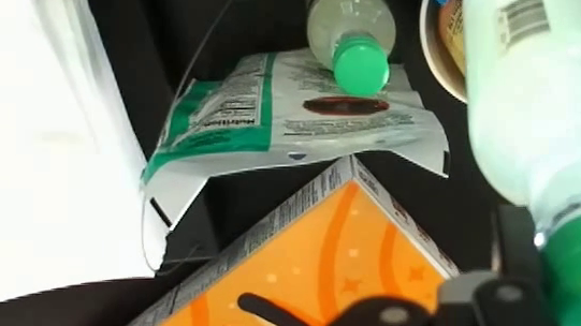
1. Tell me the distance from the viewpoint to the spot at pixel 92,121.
Close to 457 mm.
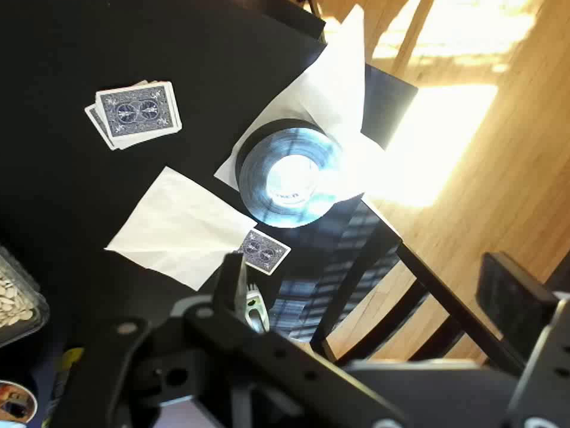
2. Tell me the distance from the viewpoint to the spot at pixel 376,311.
Close to 1996 mm.
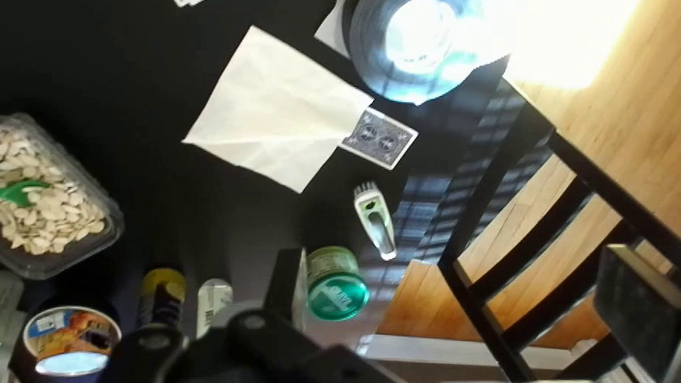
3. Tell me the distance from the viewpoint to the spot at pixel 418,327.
Close to 2223 mm.
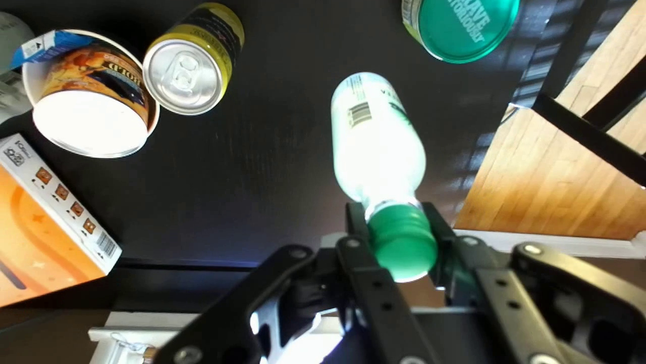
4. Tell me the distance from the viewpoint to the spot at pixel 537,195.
Close to 1656 mm.
